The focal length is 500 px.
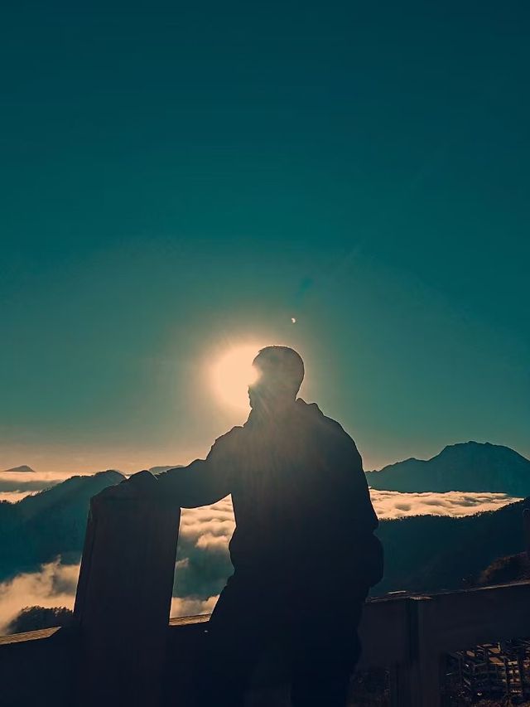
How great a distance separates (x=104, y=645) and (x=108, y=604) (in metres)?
0.17

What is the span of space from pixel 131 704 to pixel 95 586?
544 millimetres

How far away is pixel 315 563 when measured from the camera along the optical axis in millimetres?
2594

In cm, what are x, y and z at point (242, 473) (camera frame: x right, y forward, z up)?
(-12, 271, -65)

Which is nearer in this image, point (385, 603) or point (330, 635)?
point (330, 635)

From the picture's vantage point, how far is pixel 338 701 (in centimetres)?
257

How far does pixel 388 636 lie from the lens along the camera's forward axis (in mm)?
4129

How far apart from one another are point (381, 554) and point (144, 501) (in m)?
1.30

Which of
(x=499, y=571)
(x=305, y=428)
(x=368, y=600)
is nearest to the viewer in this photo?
(x=305, y=428)

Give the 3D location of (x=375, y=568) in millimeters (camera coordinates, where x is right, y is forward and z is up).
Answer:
(599, 2721, -1162)

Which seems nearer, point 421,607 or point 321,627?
point 321,627

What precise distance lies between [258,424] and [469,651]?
38055mm

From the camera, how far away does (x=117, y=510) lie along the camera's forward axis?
90.6 inches

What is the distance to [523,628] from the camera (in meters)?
5.29

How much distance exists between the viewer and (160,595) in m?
2.36

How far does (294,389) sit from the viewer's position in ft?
9.43

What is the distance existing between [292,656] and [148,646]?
28.5 inches

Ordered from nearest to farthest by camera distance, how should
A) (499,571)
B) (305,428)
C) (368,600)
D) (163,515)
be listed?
(163,515), (305,428), (368,600), (499,571)

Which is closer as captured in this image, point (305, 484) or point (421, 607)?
point (305, 484)

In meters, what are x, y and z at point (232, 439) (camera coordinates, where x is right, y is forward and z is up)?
(-0.18, 2.77, -0.48)

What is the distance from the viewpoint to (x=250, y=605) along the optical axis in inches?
97.9

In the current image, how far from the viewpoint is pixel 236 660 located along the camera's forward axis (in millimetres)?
2455

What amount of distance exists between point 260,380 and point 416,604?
284 centimetres
